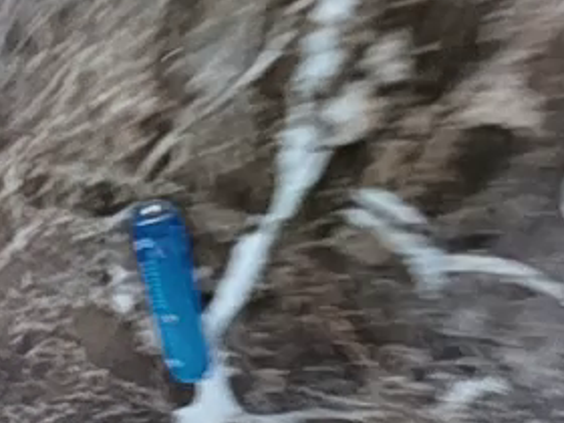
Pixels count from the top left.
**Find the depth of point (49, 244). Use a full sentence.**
From where the picture was taken, point (49, 244) is about 0.148m away.

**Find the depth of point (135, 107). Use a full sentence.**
From where the picture was taken, point (135, 107) is about 0.136m away.

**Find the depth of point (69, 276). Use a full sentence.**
From where the picture was taken, point (69, 276) is about 0.152m away.

